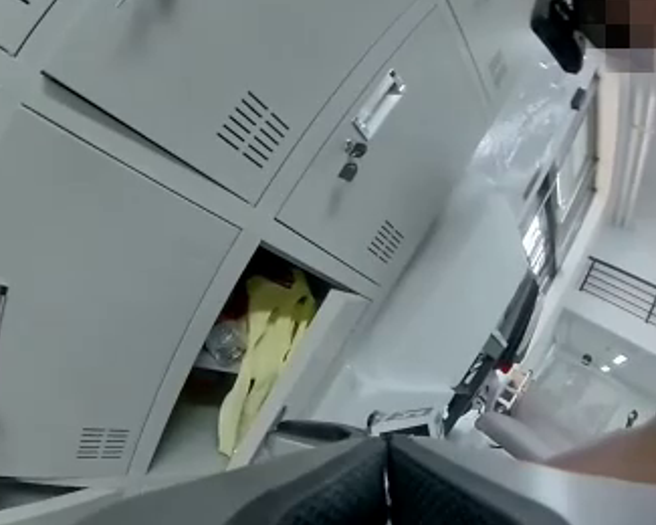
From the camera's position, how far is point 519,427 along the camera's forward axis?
43.17 inches

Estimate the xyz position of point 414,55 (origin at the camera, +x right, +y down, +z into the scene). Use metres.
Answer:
(0.120, -0.323, 0.414)

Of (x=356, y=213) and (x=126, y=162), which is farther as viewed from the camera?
(x=356, y=213)

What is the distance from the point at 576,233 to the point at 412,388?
213.96 inches

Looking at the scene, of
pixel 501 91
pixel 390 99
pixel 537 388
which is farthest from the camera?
pixel 537 388

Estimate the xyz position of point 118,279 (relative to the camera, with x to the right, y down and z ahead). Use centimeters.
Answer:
(-22.4, 1.4, 30.3)

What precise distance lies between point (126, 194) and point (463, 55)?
560 millimetres

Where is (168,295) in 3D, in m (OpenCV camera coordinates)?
(-0.187, 0.036, 0.346)

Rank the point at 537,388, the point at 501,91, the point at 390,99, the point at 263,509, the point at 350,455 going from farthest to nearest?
the point at 537,388, the point at 501,91, the point at 390,99, the point at 350,455, the point at 263,509

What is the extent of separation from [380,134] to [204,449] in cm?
65.2

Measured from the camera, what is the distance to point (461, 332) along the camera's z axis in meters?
0.745

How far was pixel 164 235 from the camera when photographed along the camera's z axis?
321 millimetres

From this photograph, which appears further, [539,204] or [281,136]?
[539,204]

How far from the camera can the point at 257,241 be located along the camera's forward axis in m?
0.393

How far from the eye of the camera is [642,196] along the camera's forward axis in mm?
3677

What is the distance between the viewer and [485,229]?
0.606 meters

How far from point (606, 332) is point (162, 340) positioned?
651.5 cm

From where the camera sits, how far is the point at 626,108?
8.979ft

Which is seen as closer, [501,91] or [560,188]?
[501,91]

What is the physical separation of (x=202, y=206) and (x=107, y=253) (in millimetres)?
110

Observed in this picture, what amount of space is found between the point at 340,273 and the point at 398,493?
1.366 feet

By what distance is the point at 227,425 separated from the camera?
0.515 m

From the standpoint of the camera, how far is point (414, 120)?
465 mm
